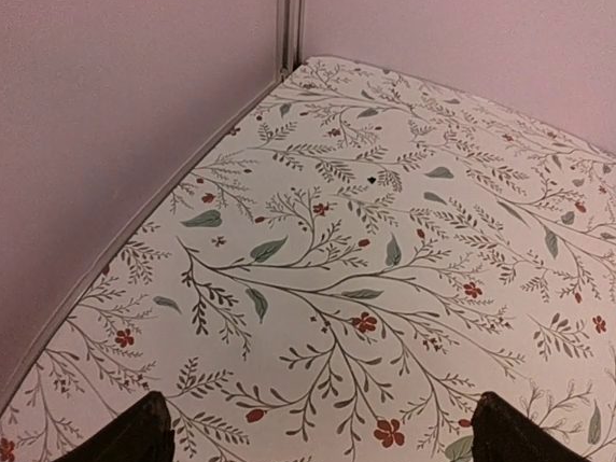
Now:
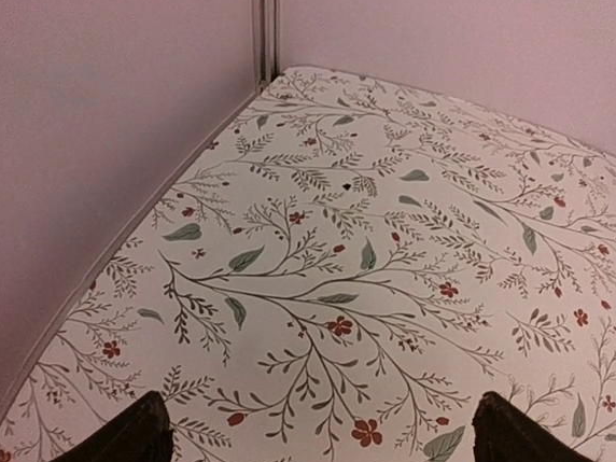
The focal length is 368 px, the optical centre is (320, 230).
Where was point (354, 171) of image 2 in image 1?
[379, 165]
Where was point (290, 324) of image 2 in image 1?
[313, 319]
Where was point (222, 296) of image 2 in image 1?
[243, 287]
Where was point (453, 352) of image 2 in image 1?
[477, 354]
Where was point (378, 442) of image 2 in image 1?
[400, 442]
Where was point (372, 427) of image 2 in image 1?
[394, 427]
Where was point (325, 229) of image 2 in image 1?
[350, 223]
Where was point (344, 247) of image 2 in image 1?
[369, 241]
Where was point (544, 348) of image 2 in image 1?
[564, 353]
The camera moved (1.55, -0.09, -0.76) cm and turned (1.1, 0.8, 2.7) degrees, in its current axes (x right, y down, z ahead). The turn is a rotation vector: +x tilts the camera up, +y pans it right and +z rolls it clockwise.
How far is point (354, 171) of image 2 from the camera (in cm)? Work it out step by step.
In image 1: (379, 165)
Lens distortion: small
With the camera's turn undone = (379, 165) rotated by (-1.1, -0.8, -2.7) degrees = (371, 170)
Parallax in x = 371 - 354 = 17 px
Pixels from centre = 371 - 320 = 51 px
Depth = (focal length * move right - pixels from centre * move ahead) / parallax = (368 * 1.55 - 51 * (-0.76)) / 17 = (570.4 - (-38.76)) / 17 = 609.16 / 17 = 35.8 cm
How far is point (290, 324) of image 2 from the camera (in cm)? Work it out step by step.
In image 1: (313, 319)
Lens distortion: small
With the camera's turn undone = (313, 319) rotated by (-1.1, -0.8, -2.7) degrees = (312, 327)
Parallax in x = 312 - 290 = 22 px
Pixels from centre = 312 - 320 = -8 px
Depth = (focal length * move right - pixels from centre * move ahead) / parallax = (368 * 1.55 - (-8) * (-0.76)) / 22 = (570.4 - 6.08) / 22 = 564.32 / 22 = 25.7 cm
